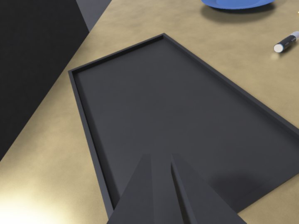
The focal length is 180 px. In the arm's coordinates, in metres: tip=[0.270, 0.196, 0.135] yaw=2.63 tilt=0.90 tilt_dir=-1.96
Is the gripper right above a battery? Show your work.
Battery: at (286, 42)
Where the gripper would land, going straight down: (166, 183)
Error right in the picture ≈ 0.203 m
Error up in the picture ≈ 0.194 m
Picture right, in the arm's axes = (cos(yaw), sin(yaw)) = (cos(2.63), sin(2.63)) = (-0.872, 0.490)
Picture up, in the arm's axes = (-sin(yaw), cos(yaw)) = (-0.490, -0.872)
Move = error right × picture right + error up × picture up = 0.203 × (-0.872, 0.490) + 0.194 × (-0.490, -0.872) = (-0.272, -0.070) m
Goal = tip + move = (0.270, 0.196) + (-0.272, -0.070) = (-0.002, 0.126) m
Distance to move = √((-0.272)² + (-0.070)²) = 0.281 m
Lined up (within 0.02 m)? 0.281 ≥ 0.02, so no
